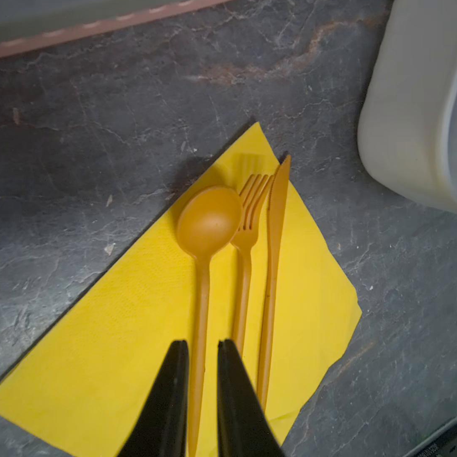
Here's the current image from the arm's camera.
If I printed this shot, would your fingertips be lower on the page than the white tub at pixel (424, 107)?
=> yes
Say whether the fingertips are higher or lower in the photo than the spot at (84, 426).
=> higher
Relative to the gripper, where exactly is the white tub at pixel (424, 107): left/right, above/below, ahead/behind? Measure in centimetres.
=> 13.4 centimetres right, 5.8 centimetres up and 10.7 centimetres forward
